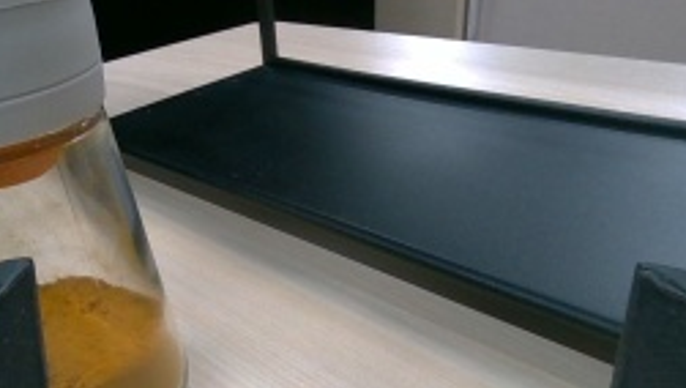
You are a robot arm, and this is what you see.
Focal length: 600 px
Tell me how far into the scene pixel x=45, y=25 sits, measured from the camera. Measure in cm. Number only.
12
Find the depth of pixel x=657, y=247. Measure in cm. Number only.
26
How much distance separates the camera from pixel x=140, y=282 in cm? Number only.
17
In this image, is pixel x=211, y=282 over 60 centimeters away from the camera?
no
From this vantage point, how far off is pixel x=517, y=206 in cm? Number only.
30
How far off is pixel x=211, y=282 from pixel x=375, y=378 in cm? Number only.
9
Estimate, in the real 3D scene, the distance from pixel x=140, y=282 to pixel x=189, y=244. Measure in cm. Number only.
13
